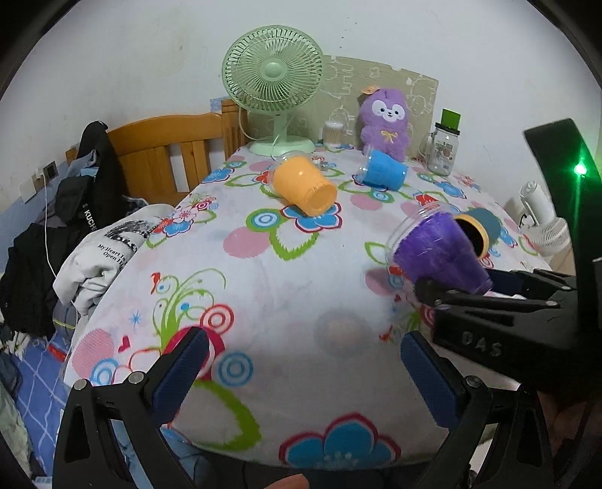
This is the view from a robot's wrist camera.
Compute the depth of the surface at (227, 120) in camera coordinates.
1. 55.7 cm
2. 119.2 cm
1. 55.7 cm
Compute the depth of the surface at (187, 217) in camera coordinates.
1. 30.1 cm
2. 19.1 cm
1. 30.1 cm
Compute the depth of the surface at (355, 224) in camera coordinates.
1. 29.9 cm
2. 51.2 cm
1. 29.9 cm
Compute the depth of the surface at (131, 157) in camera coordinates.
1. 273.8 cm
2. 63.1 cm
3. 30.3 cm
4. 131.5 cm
2. 63.1 cm
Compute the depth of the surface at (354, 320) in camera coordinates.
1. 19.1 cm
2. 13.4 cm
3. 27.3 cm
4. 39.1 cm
1. 19.1 cm
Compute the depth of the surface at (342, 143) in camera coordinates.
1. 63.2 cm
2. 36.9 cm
1. 63.2 cm
